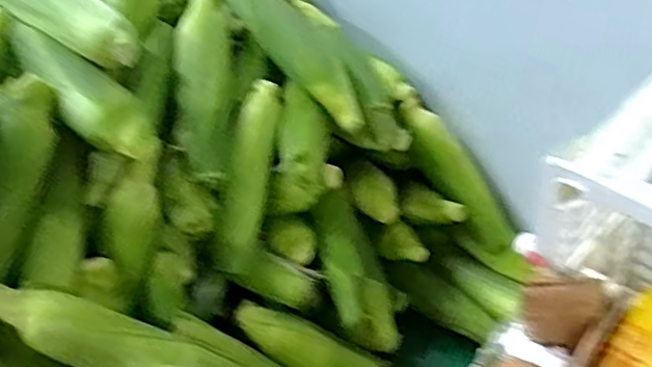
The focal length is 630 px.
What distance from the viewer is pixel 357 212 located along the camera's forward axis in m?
0.761

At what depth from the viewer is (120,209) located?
25.28 inches

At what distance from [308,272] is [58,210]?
257mm

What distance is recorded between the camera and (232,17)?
0.765 m

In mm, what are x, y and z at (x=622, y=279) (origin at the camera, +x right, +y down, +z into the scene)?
(258, 83, 527)

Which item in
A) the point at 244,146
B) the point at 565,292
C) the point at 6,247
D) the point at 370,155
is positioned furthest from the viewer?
the point at 370,155

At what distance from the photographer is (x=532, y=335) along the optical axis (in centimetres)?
44.3

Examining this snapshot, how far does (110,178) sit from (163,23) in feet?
0.615

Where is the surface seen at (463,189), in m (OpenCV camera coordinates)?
(0.168, 0.008, 0.758)

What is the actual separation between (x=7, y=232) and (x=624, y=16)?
1469 millimetres

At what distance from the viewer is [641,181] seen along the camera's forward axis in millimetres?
332

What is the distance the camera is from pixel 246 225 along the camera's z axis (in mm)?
679

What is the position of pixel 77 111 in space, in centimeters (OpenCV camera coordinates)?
(-24.3, -7.0, 64.8)

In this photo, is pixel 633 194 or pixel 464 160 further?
pixel 464 160

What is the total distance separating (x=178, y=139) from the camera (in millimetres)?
656

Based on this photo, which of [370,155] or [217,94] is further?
[370,155]

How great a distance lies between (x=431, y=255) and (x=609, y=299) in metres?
0.374

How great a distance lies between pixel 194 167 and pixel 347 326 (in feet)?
0.767

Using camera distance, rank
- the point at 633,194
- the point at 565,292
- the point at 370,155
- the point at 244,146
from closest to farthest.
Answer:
the point at 633,194 → the point at 565,292 → the point at 244,146 → the point at 370,155

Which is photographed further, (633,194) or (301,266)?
(301,266)

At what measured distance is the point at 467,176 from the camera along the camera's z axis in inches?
29.61

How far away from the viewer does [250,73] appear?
2.364ft

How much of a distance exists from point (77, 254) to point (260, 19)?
1.049ft
